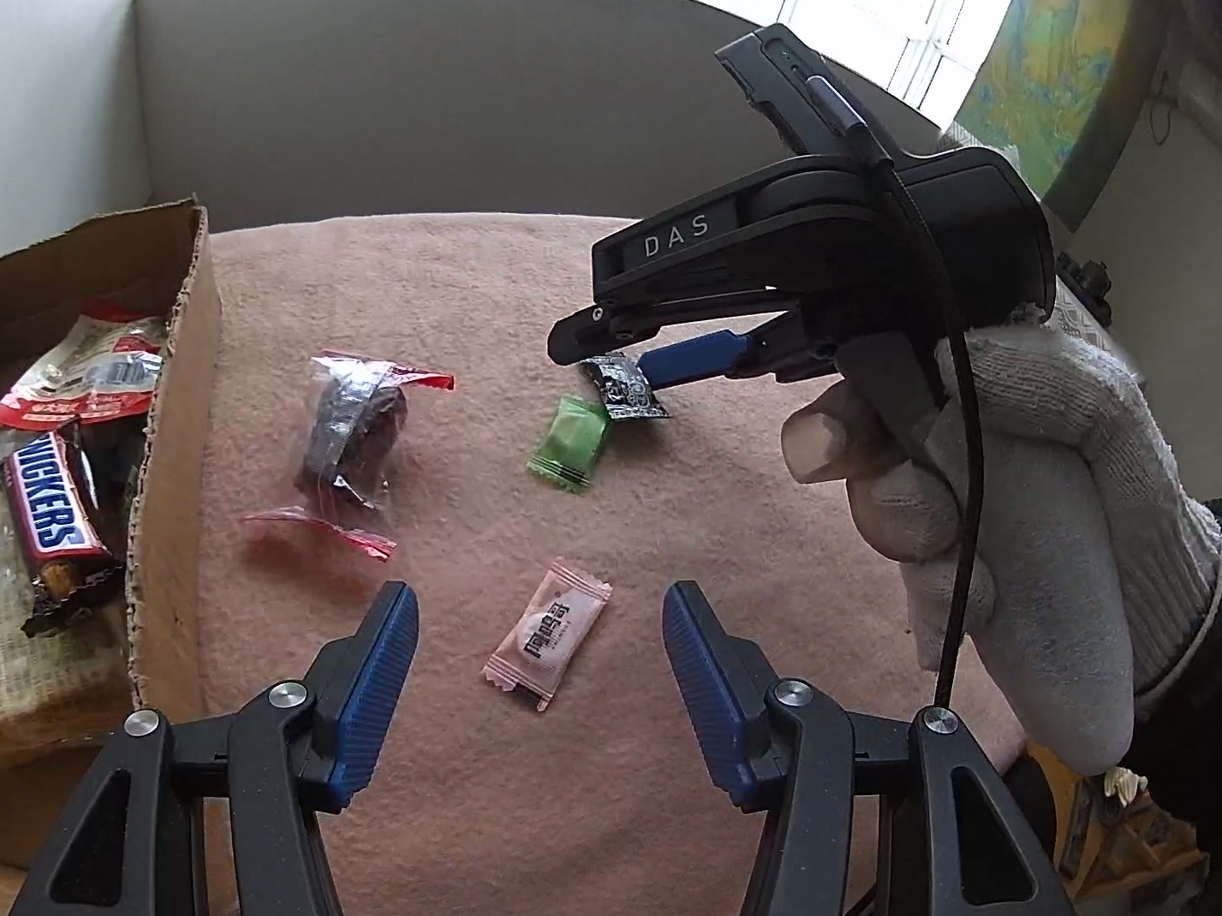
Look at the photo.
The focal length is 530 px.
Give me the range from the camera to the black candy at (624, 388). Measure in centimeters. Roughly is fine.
That's 23 centimeters.
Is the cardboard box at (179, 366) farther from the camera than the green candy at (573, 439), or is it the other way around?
That's the green candy.
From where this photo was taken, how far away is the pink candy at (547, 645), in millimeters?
Estimated at 158 millimeters.
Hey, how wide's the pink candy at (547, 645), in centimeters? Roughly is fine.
Just about 2 centimeters.
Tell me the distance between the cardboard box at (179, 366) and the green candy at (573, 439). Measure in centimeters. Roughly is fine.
I'd say 15 centimeters.
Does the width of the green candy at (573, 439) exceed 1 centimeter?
yep
